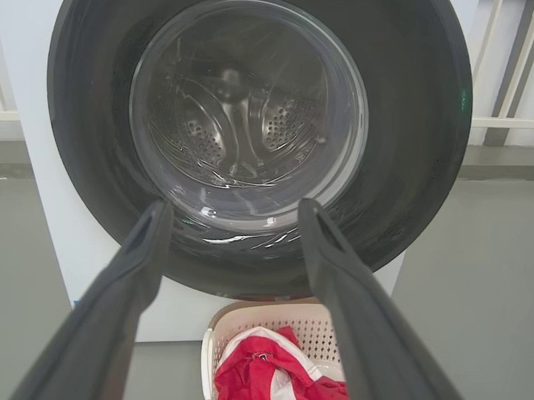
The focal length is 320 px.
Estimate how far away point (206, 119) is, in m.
0.50
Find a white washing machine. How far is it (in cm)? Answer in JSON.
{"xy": [238, 62], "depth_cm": 44.7}
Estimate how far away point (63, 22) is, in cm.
37.2
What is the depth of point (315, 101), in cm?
46.6
